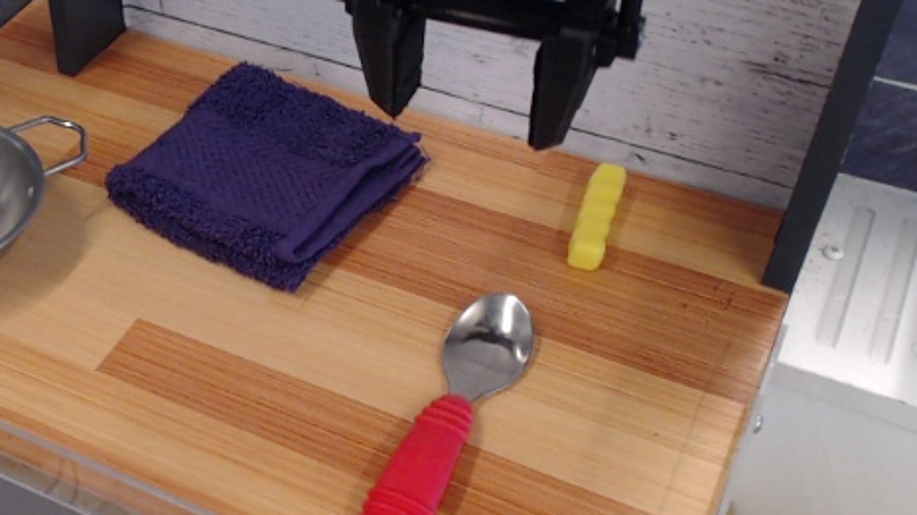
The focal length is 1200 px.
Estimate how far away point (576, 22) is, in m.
0.361
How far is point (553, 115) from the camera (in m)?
0.384
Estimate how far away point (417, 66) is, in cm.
42.4
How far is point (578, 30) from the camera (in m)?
0.359
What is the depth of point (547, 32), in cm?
37.4
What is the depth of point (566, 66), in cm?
36.7
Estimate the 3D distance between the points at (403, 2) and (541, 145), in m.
0.065
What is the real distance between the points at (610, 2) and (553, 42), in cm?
2.1
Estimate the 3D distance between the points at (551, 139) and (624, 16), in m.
0.048
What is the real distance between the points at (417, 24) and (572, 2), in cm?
5.8
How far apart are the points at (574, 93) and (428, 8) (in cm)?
5.5
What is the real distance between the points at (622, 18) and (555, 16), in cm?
2.0
